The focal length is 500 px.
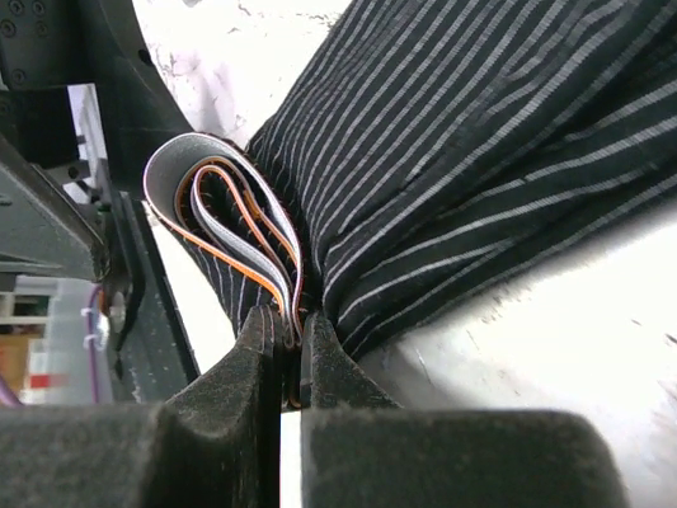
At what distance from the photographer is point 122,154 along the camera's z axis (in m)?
0.228

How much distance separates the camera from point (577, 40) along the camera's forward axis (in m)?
0.088

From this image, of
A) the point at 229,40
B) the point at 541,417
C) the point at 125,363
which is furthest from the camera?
the point at 125,363

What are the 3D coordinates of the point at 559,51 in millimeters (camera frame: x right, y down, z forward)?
(40, -37, 91)

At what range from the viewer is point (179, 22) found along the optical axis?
30.6cm

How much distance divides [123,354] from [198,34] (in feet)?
0.766

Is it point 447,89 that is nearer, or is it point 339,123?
point 447,89

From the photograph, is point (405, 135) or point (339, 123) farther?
point (339, 123)

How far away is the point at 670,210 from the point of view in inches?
3.28

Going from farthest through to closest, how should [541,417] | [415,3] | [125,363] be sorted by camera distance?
[125,363], [415,3], [541,417]

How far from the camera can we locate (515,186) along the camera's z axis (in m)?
0.098

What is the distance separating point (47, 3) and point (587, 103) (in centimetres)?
21.7

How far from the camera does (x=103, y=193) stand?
431 millimetres

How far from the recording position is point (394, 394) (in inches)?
5.25

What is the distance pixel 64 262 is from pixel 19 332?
241.8 centimetres

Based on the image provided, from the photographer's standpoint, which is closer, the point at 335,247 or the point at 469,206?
the point at 469,206

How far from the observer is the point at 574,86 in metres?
0.087

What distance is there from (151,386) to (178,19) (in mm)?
233

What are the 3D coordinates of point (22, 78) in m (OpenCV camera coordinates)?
(-0.130, -0.072, 0.197)

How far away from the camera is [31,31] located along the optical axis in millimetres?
198

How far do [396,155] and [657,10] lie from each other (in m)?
0.057

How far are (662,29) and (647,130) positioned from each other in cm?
1.5

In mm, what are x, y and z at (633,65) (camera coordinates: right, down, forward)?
(48, -31, 83)
